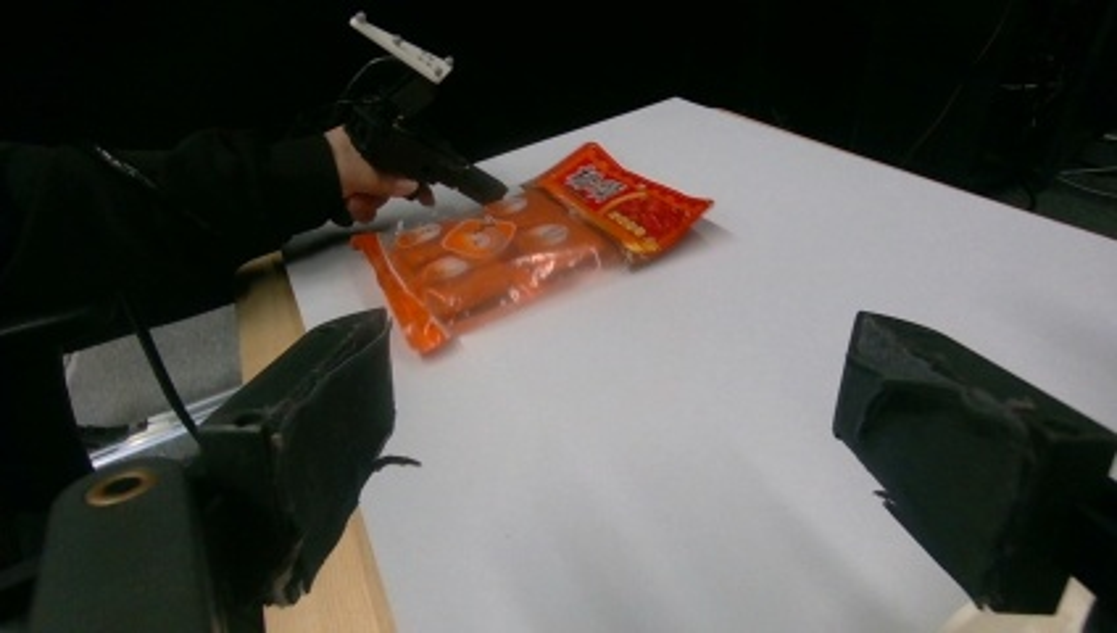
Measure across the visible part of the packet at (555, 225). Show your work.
True span ~ 24.3 cm
Edge pixels: (385, 297), (657, 184)
Apparent span = sqrt((657 - 385)**2 + (297 - 184)**2) = 295 px
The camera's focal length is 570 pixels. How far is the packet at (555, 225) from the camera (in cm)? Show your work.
Distance from the camera = focal length * true span / apparent span = 570 * 24.3 / 295 = 47.0 cm
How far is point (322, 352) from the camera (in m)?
0.077
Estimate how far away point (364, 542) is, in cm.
28.5
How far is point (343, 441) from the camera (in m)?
0.077
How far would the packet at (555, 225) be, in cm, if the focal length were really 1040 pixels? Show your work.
Distance from the camera = focal length * true span / apparent span = 1040 * 24.3 / 295 = 85.7 cm
